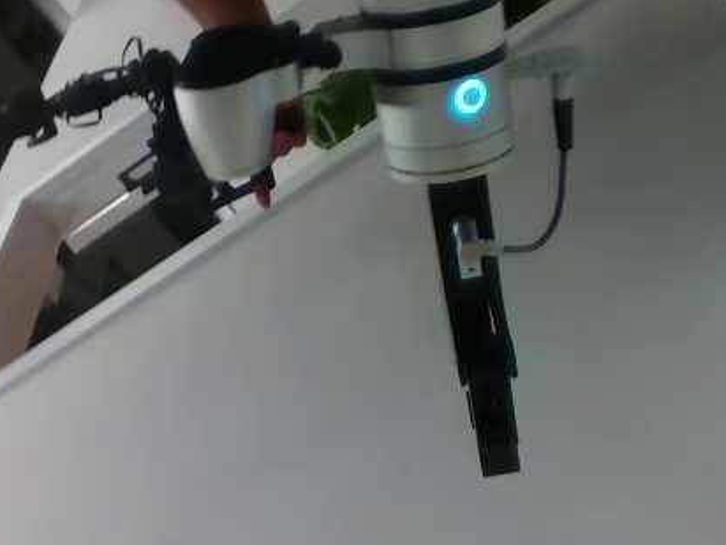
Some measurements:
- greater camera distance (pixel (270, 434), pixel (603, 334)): pixel (270, 434)
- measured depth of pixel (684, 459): 55.3 centimeters
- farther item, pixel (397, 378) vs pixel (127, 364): pixel (127, 364)
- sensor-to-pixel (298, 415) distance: 77.7 centimeters
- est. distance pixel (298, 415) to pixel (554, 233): 22.4 centimeters
